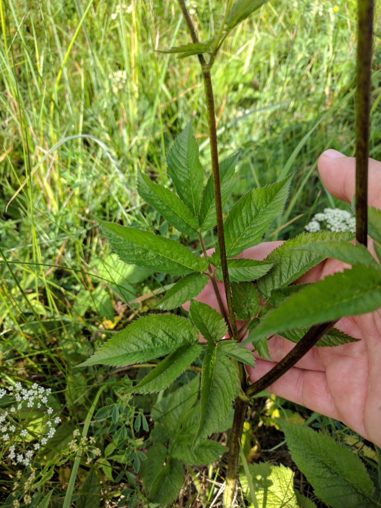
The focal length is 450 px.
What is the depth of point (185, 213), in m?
0.229
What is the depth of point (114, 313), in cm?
34.8
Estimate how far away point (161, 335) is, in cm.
21.5
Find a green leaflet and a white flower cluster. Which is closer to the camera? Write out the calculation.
Green leaflet: pixel (144, 341), depth ≈ 21.3 cm
White flower cluster: pixel (332, 221), depth ≈ 35.7 cm
Depths: 21.3 < 35.7
Closer: green leaflet
